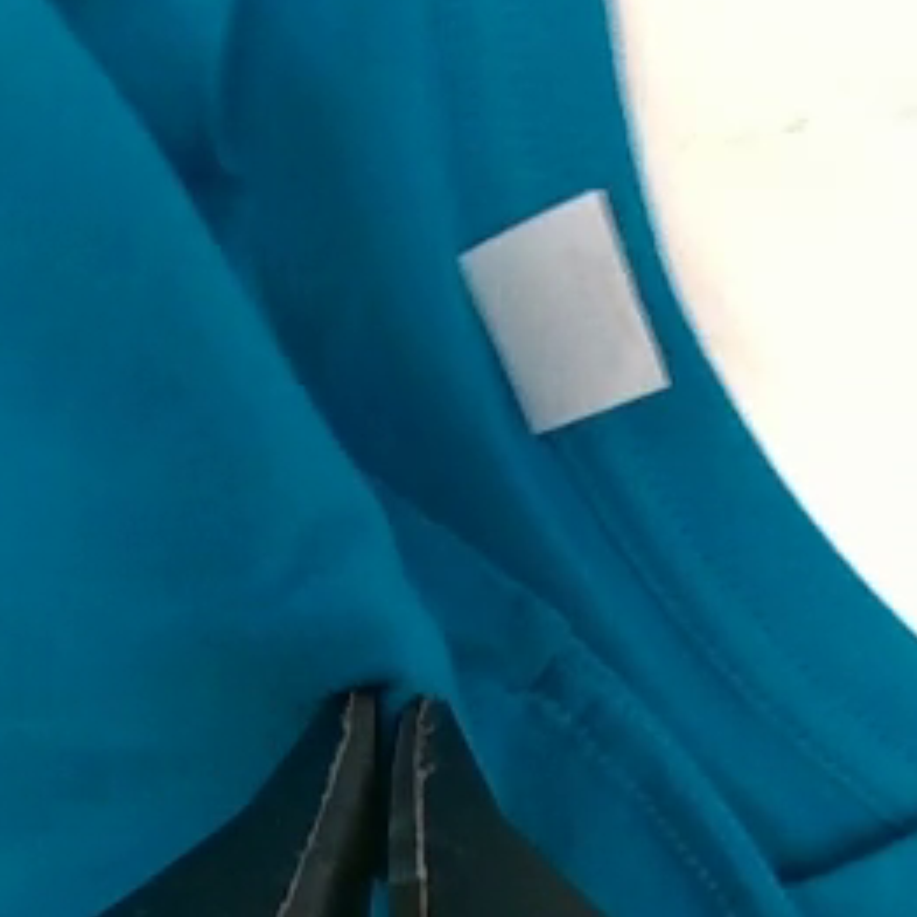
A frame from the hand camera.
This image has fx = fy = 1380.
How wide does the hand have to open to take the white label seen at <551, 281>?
I'd put it at 2 centimetres.
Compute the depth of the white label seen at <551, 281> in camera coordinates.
That's 18 centimetres.
